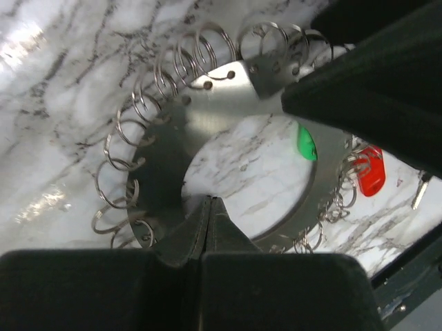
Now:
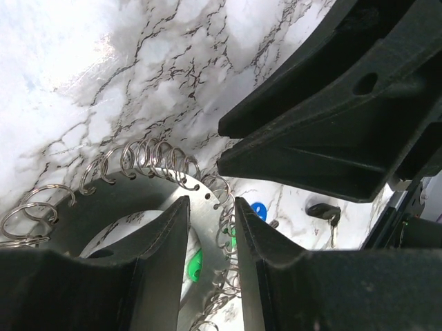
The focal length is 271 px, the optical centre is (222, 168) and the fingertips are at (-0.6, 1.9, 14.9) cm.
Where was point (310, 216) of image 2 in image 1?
[399, 161]
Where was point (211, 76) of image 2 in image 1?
out of view
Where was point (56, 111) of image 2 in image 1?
out of view
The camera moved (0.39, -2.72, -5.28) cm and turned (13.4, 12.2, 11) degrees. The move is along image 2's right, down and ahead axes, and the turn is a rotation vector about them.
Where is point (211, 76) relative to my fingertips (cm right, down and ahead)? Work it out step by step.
Match in image 1: out of view, so can't triangulate
Depth by eye ≈ 18.7 cm
Right of the camera = (x − centre x) × depth ÷ focal length = (211 − 222) × 18.7 ÷ 271 = -0.8 cm
Down from the camera = (y − centre y) × depth ÷ focal length = (76 − 168) × 18.7 ÷ 271 = -6.3 cm
From the fingertips = (right, down, depth) − fingertips = (-0.8, -6.3, 18.7) − (-0.6, 1.9, 14.9) = (-0.2, -8.2, 3.8) cm
Between the fingers? no
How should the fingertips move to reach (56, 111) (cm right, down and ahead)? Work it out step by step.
Match in image 1: out of view, so can't triangulate
Depth by eye ≈ 13.4 cm
Right of the camera = (x − centre x) × depth ÷ focal length = (56 − 222) × 13.4 ÷ 271 = -8.2 cm
Down from the camera = (y − centre y) × depth ÷ focal length = (111 − 168) × 13.4 ÷ 271 = -2.8 cm
From the fingertips = (right, down, depth) − fingertips = (-8.2, -2.8, 13.4) − (-0.6, 1.9, 14.9) = (-7.6, -4.7, -1.5) cm
Between the fingers? no
